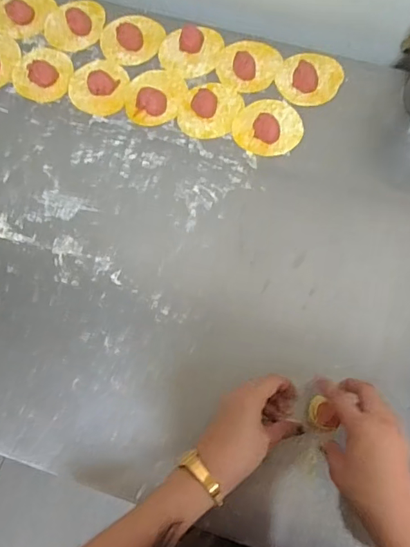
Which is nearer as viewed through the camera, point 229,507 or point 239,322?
point 229,507

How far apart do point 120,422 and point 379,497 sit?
0.872ft

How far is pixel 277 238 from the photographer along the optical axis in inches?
22.07

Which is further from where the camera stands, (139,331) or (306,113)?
(306,113)

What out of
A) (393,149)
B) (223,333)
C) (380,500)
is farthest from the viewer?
(393,149)

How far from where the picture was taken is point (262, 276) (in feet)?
1.79

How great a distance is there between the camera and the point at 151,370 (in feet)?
1.73

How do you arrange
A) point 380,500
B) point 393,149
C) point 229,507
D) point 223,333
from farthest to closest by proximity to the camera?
point 393,149 > point 223,333 > point 229,507 > point 380,500

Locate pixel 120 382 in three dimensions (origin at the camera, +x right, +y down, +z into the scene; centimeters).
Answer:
(-9.3, 11.9, 52.3)

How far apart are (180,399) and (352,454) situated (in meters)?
0.19

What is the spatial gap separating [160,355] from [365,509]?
255 mm

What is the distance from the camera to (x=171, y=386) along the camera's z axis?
0.52 meters

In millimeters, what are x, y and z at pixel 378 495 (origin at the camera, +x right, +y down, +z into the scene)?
(140, 178, 376)

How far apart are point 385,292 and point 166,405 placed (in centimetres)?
27.5

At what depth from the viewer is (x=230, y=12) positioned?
26.10 inches

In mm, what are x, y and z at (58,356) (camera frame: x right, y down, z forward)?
(-163, 93, 538)

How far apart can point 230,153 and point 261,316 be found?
214mm

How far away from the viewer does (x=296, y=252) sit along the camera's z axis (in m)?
0.56

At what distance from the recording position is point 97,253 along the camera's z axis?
1.881 feet

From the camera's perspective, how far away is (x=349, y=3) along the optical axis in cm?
60.0

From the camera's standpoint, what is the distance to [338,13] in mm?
615

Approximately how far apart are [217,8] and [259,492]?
619 millimetres
